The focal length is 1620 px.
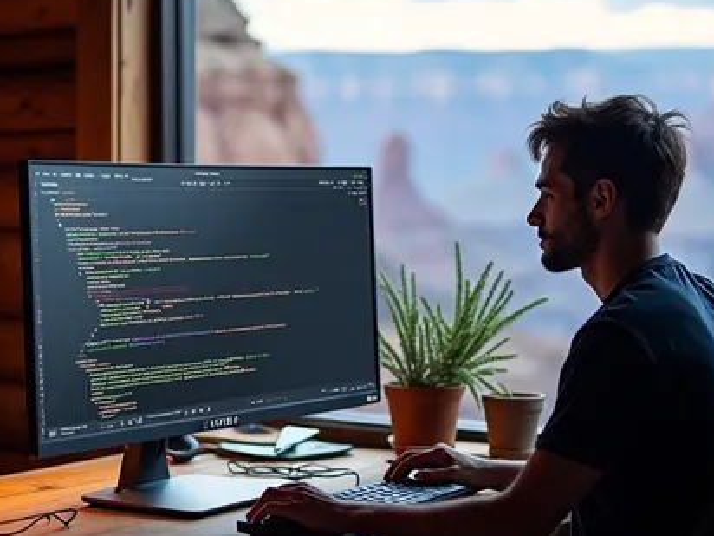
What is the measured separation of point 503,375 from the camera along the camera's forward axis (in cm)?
370

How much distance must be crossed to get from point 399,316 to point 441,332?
0.13m

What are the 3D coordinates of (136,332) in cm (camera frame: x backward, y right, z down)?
(-270, -37, 11)

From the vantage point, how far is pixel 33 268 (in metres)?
2.52

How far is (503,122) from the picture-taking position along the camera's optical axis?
375 cm

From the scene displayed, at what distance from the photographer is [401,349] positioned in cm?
348

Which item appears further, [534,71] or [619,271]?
[534,71]

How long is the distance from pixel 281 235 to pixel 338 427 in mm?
935

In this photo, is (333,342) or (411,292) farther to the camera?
(411,292)

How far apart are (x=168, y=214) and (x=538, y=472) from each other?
823 millimetres

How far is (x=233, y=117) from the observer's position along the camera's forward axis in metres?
4.16

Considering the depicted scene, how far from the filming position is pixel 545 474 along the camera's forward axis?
231 centimetres

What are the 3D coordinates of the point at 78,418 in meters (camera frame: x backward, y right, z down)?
(-2.60, -0.44, 0.24)

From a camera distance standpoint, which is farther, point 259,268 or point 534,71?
point 534,71

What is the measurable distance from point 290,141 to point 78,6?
2.03 ft

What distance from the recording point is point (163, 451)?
2.89 meters

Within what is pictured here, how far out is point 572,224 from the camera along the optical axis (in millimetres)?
2647

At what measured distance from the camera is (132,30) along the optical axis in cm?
399

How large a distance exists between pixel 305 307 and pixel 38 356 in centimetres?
64

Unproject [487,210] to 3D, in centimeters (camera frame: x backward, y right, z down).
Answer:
(-378, 31, -13)

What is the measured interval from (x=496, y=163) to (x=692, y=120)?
0.49m
